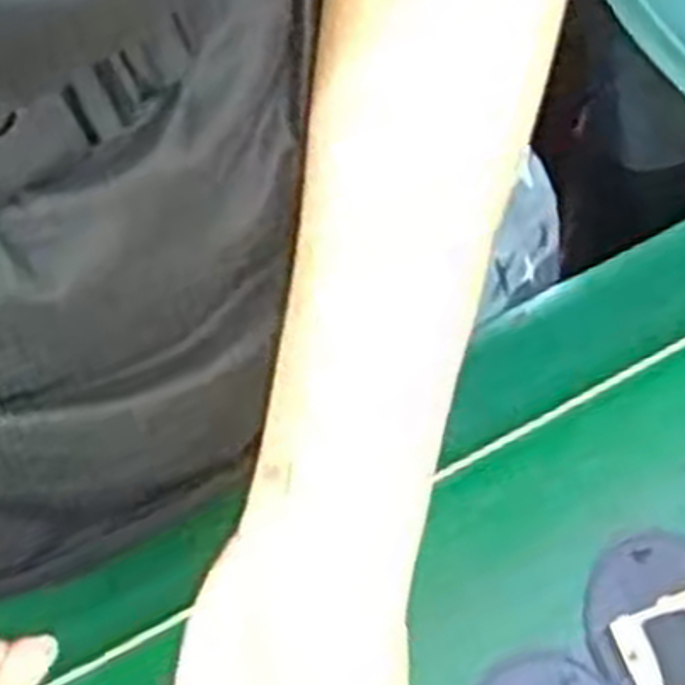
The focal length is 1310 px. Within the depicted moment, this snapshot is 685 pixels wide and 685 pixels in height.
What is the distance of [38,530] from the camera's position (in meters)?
0.445

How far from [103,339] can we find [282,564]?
0.080 m

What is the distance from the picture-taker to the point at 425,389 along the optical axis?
376mm

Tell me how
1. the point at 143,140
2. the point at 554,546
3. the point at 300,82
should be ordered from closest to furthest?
the point at 143,140, the point at 300,82, the point at 554,546

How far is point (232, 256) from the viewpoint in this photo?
15.16 inches

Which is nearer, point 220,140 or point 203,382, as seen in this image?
point 220,140

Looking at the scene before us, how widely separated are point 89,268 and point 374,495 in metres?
0.101

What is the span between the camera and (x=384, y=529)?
0.373 metres

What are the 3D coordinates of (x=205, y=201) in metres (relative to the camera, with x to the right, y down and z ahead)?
(-0.038, -0.039, 0.367)

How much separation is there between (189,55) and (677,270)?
0.314 m

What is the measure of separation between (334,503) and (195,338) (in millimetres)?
65

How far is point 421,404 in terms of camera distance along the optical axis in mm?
376

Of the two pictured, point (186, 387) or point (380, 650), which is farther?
point (186, 387)

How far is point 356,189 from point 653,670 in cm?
24.4

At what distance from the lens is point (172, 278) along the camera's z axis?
37.4 cm

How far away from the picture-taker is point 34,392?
1.250 feet

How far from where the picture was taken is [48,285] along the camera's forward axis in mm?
348

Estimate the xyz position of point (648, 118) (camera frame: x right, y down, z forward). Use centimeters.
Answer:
(14.8, -10.9, 62.4)

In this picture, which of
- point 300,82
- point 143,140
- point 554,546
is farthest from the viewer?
point 554,546

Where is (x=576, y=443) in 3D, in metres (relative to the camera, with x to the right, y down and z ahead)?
(0.102, 0.044, 0.570)

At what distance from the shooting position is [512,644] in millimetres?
526

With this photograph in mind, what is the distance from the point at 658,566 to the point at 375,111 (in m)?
0.252

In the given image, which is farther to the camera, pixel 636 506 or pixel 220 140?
pixel 636 506
